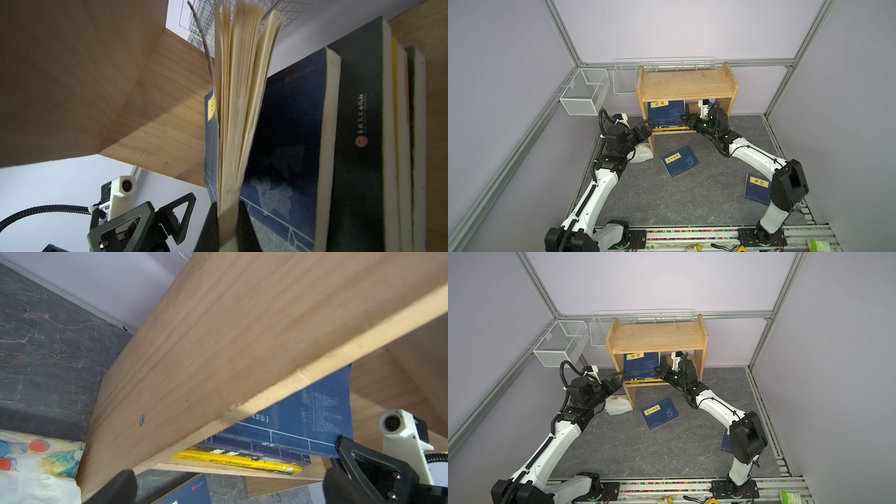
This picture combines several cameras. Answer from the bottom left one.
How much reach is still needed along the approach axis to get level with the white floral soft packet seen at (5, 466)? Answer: Roughly 8.0 centimetres.
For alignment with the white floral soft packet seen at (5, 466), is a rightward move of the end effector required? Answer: Nope
